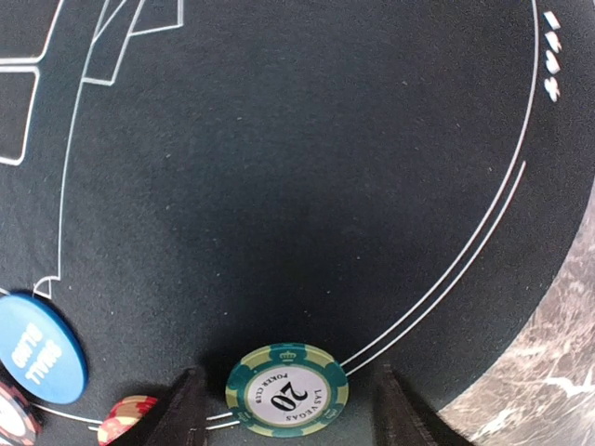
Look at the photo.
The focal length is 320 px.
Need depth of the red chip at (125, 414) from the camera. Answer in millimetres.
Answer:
85
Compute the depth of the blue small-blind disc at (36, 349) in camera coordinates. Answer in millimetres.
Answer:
87
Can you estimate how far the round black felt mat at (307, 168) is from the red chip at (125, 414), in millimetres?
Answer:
100
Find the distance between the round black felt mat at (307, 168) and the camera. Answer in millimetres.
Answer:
87
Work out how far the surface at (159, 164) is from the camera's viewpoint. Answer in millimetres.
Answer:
84
